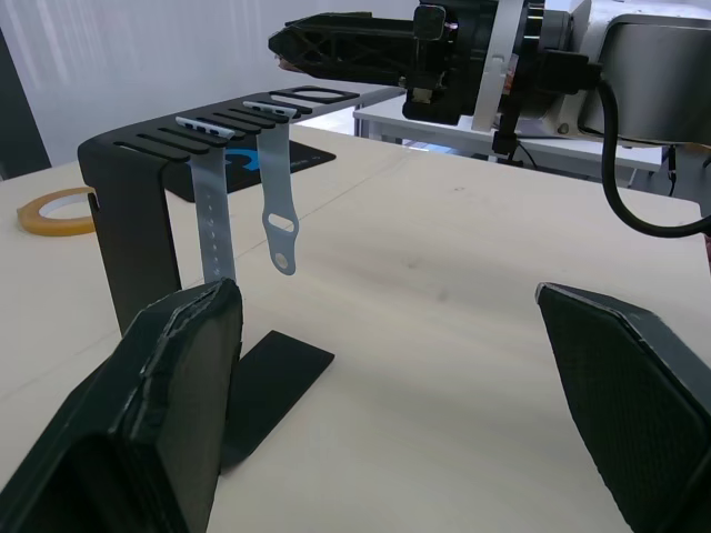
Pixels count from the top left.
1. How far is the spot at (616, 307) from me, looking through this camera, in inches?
Around 3.0 in
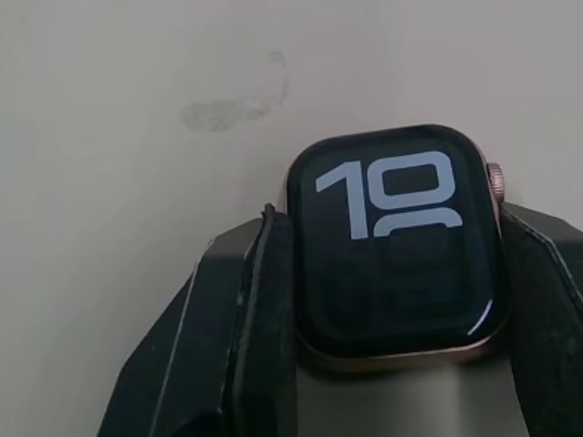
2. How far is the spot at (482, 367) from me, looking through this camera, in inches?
Around 3.6 in
